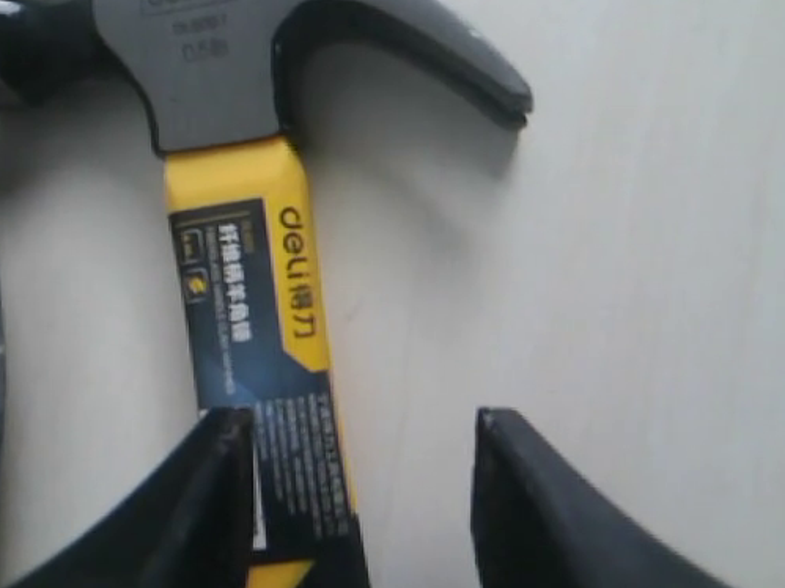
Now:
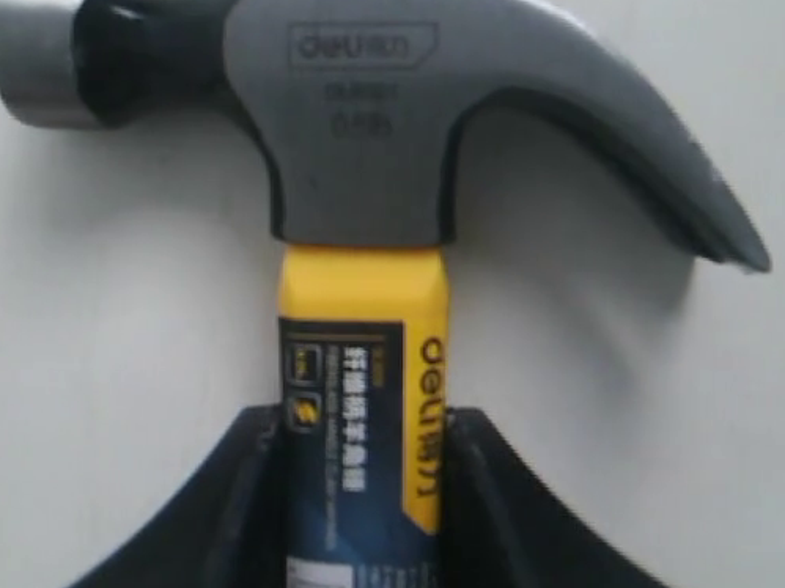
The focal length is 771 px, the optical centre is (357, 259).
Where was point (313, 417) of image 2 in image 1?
moved
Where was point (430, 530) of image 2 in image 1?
moved
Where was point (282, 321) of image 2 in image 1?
moved
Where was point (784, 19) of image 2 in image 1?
out of view
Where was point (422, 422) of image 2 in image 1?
moved
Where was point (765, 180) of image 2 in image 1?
out of view
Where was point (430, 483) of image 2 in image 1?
moved
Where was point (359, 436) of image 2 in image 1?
moved
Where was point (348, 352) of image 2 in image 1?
moved
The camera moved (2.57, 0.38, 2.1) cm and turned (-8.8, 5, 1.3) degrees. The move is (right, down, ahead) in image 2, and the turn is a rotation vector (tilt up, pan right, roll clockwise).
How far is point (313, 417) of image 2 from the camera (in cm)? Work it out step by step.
In image 1: it moved, so can't triangulate
Depth by eye ≈ 10.3 cm
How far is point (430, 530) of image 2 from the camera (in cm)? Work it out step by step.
In image 1: it moved, so can't triangulate
Depth by eye ≈ 10.7 cm
